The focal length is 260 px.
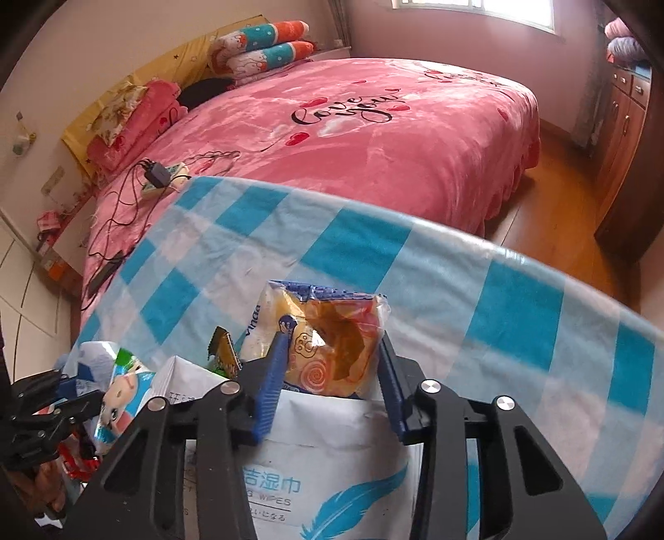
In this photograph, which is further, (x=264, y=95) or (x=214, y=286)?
(x=264, y=95)

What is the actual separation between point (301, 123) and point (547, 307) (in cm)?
60.3

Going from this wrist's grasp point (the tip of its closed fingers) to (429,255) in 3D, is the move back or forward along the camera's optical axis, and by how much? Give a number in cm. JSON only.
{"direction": "forward", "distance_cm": 2.3}

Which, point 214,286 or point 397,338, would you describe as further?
point 214,286

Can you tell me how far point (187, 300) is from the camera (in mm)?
176

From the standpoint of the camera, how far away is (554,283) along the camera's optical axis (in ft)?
0.39

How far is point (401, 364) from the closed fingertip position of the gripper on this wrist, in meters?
0.04

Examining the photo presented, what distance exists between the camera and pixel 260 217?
8.24 inches

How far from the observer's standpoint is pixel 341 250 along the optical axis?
0.17 meters

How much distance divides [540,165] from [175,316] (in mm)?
1709

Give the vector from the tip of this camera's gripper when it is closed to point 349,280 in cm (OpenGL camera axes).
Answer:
(0.8, 3.3, -2.5)

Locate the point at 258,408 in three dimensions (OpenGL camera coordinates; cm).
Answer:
(-2.4, -4.3, -7.1)

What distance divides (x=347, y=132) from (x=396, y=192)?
0.20 m

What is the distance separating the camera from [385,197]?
0.33m

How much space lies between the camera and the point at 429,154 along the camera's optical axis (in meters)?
0.37

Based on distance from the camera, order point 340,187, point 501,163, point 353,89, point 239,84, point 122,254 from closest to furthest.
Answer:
point 340,187 < point 122,254 < point 501,163 < point 353,89 < point 239,84

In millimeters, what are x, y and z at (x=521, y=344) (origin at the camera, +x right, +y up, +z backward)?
(101, -38, -107)

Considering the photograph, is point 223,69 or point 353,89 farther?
point 223,69

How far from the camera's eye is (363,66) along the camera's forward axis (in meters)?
0.94

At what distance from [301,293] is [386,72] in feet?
3.57

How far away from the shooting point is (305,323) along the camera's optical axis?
121 mm

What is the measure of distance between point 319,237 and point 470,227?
1.598 feet

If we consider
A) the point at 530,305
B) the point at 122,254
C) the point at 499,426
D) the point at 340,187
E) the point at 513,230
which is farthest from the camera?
the point at 513,230

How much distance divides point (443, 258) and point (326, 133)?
1.386ft

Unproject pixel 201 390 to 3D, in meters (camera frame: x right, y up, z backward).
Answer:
(-0.057, -0.050, -0.091)

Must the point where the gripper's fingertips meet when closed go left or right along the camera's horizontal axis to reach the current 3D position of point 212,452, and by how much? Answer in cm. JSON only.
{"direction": "left", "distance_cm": 3.2}

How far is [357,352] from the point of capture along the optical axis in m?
0.11
